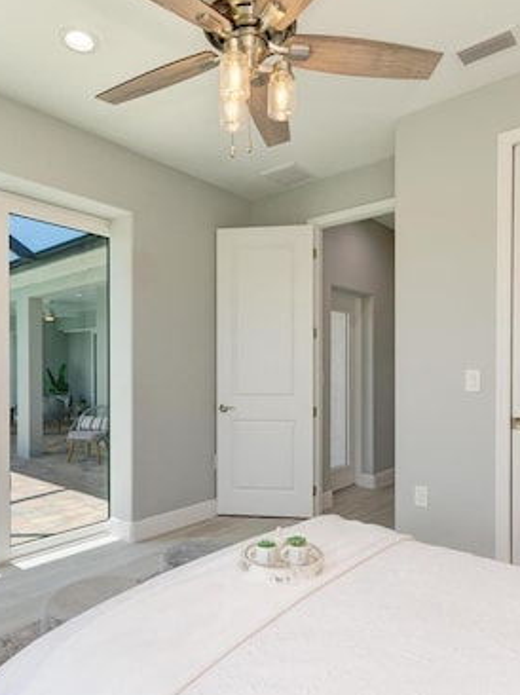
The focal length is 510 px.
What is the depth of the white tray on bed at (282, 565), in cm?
145.8
